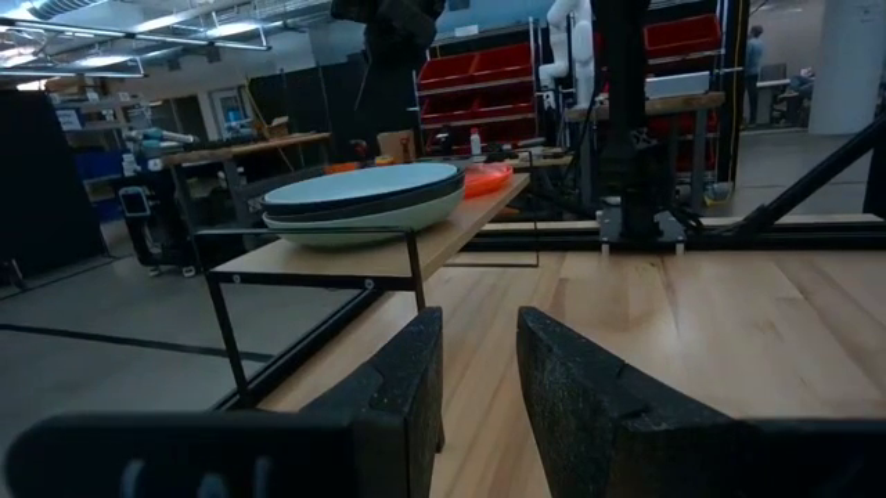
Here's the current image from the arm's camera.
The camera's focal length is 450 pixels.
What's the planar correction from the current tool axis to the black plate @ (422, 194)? Left: 3.0 cm and down: 2.3 cm.
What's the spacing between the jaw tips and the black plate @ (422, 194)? 26.6 cm.
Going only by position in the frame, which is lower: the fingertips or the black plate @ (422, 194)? The fingertips.
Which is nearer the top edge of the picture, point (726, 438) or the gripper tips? The gripper tips.
